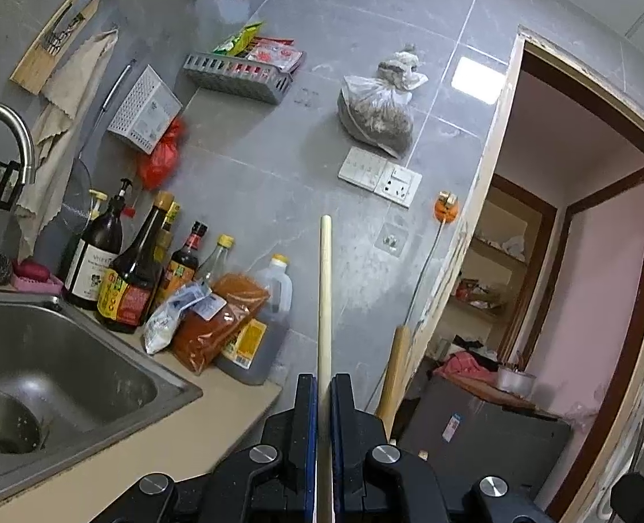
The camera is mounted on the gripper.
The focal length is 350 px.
Which is at a greater distance from the camera, pixel (510,254) or pixel (496,389)?

That's pixel (510,254).

How far does the camera sit from pixel (71,187), in mm? No need to be exact.

About 563 millimetres.

Determine the distance from pixel (71,187) to pixel (496,389). Measure in mm. No need to be exact.

Looks like 1521 millimetres.

Along the camera's depth axis, how much farther is pixel (227,253) than pixel (44,412), in mm? No need to be exact.

Just about 364 millimetres.

camera to pixel (85,305) distance pls
Measure in mm. No need to be exact.

556 millimetres, roughly.

What's the camera's distance to pixel (302,110), in mm? No need to be exact.

About 796 millimetres.

